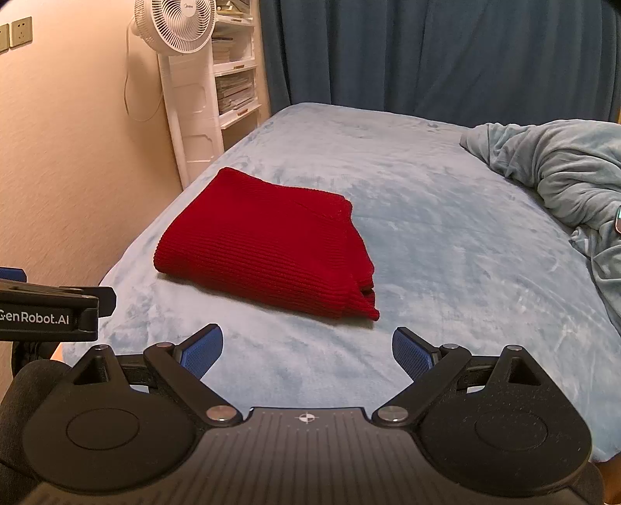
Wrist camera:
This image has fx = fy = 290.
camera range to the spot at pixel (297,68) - 125.3 centimetres
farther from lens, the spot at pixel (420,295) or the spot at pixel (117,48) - the spot at pixel (117,48)
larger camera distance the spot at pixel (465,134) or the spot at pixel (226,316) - the spot at pixel (465,134)
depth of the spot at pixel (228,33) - 103.4 centimetres
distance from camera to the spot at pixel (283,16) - 105.7 centimetres
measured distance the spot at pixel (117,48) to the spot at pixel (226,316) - 103.8 centimetres
